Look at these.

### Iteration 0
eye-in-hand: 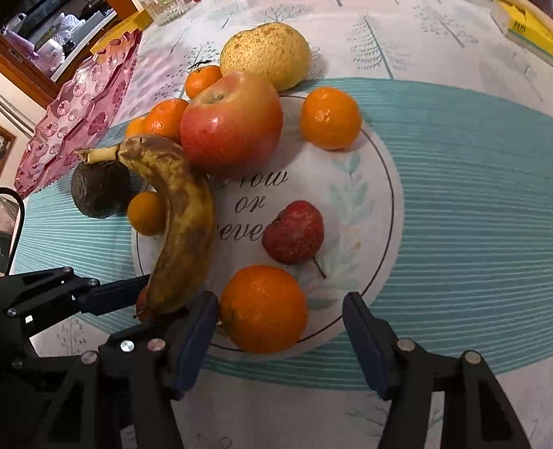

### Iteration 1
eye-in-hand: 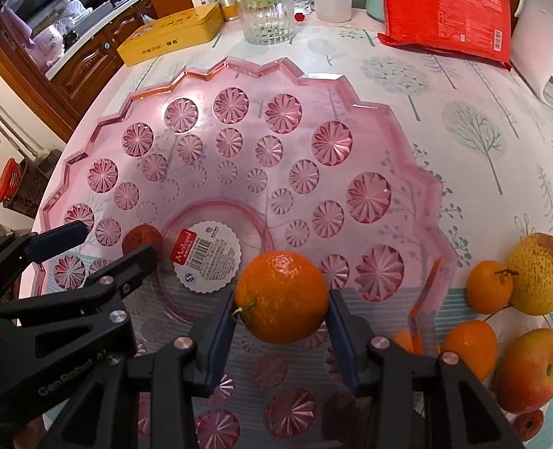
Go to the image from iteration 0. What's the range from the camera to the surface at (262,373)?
5.0 inches
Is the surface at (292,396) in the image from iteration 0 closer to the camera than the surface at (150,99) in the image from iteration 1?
yes
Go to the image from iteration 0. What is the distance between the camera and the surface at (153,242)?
6.8 inches
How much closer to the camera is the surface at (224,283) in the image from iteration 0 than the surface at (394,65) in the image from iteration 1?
3.6 inches
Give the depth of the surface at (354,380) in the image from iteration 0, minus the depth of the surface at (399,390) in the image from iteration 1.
2.4 inches
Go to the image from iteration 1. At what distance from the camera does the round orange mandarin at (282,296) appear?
3.9 inches
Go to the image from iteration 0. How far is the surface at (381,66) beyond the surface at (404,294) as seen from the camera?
2.1 inches
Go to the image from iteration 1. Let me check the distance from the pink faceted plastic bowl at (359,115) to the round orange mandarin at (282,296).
4.3 inches
